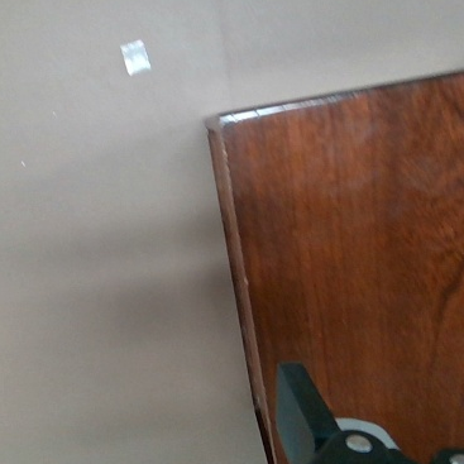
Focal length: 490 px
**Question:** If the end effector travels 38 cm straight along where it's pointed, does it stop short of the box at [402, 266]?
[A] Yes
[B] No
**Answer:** [B] No

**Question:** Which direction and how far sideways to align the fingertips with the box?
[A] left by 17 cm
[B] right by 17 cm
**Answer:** [B] right by 17 cm

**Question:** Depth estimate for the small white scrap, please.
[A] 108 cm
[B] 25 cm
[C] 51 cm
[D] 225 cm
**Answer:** [C] 51 cm

